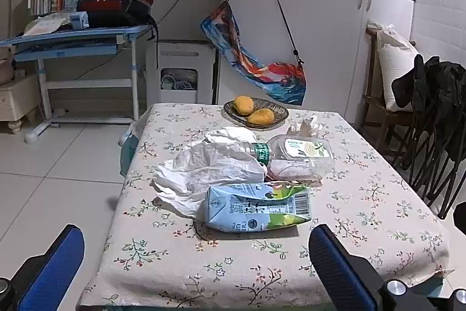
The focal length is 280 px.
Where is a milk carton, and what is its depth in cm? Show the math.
Pixel: (258, 207)
Opposite edges: (256, 183), (258, 232)
Size in pixels = √((258 - 256)² + (232 - 183)²) = 49 px
Real size ≈ 6.0 cm
Distance from the camera = focal length × real size / size in pixels = 280 × 6.0 / 49 = 34.3 cm
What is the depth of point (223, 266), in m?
0.284
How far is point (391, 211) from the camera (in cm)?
35.3
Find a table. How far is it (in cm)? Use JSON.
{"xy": [355, 217], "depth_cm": 35.1}
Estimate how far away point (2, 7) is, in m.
1.408
